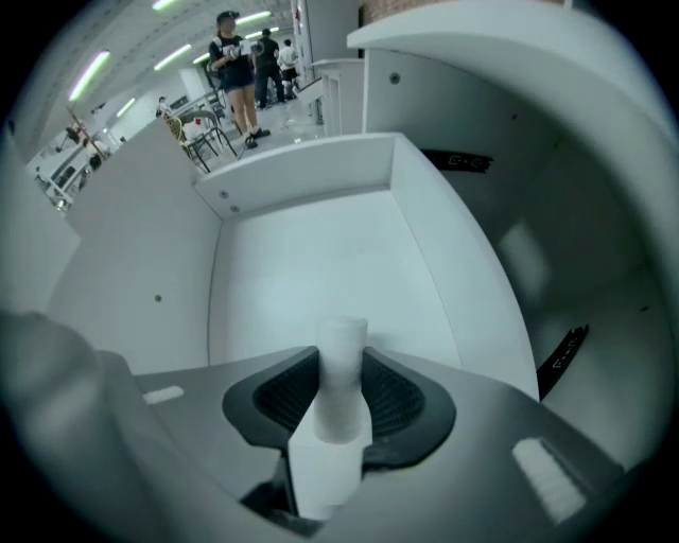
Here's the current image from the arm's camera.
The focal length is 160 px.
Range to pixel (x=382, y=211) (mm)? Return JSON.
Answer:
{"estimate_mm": 225}
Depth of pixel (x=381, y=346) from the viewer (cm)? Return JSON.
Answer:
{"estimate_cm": 15.6}
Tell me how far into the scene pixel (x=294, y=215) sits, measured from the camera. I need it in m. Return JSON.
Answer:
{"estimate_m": 0.225}
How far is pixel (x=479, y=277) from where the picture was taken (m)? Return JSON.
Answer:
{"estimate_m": 0.114}
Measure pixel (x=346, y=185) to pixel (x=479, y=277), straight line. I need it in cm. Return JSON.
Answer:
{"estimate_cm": 21.4}
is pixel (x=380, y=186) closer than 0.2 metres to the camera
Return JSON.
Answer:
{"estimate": false}
